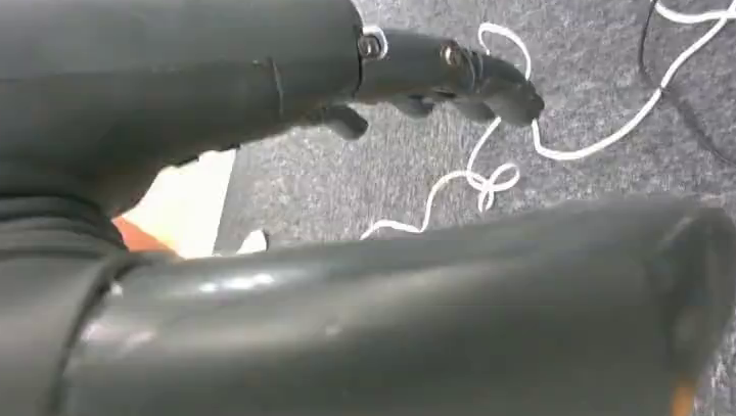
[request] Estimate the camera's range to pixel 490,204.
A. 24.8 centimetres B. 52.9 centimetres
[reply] B
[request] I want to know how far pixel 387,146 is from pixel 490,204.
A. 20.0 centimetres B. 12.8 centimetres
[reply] A
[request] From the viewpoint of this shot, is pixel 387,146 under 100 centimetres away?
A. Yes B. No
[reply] A
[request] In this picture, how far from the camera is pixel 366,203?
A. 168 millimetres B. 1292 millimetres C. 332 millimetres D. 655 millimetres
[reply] D
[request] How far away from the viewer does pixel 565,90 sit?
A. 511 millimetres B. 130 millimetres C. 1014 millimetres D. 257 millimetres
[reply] A
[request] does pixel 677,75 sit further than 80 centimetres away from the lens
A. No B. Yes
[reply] A
